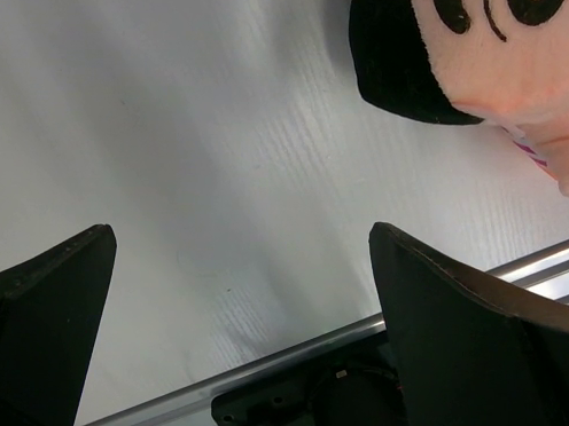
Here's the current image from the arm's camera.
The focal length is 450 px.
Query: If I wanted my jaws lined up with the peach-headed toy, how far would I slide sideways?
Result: right 3.0 in
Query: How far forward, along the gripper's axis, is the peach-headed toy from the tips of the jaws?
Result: 2.1 in
